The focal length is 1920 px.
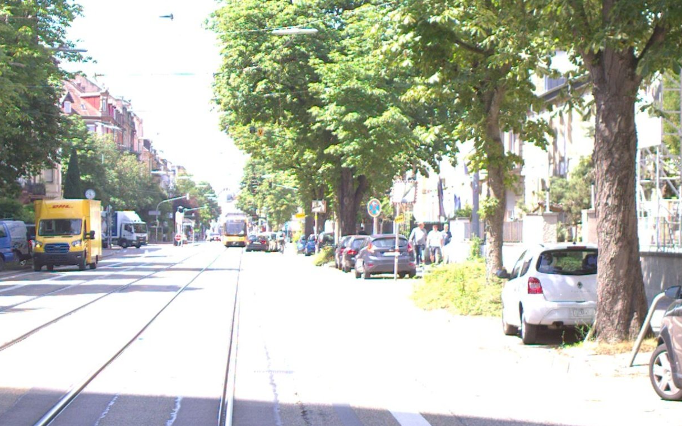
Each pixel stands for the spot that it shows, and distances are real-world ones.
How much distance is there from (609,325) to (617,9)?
5734 millimetres

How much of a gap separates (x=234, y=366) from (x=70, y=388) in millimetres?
3386

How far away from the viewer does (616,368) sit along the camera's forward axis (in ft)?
74.1

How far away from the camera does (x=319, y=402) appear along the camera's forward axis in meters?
17.7

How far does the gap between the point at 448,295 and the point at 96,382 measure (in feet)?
72.4

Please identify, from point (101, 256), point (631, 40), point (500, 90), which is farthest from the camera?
point (101, 256)

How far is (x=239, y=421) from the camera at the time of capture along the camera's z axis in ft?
53.1

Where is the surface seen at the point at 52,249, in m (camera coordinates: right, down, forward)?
(-11.15, 1.40, 73.83)

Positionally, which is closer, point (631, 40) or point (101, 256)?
point (631, 40)

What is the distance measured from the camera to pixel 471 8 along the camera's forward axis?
35998 millimetres

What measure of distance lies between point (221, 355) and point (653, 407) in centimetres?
682

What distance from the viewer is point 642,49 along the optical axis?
2350 centimetres

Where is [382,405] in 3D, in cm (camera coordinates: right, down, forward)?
(38, 175, 1755)

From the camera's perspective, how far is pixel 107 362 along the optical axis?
22.6m

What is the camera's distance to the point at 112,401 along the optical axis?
692 inches

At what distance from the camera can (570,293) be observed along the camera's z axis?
27.9 meters

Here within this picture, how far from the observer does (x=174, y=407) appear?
1686 centimetres

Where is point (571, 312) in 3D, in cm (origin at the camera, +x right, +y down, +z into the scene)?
(332, 143, 2780)

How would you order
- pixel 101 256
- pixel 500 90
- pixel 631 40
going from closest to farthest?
1. pixel 631 40
2. pixel 500 90
3. pixel 101 256

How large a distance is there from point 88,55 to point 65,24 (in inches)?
185

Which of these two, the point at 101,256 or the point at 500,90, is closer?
the point at 500,90

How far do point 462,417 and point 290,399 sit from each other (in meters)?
1.96
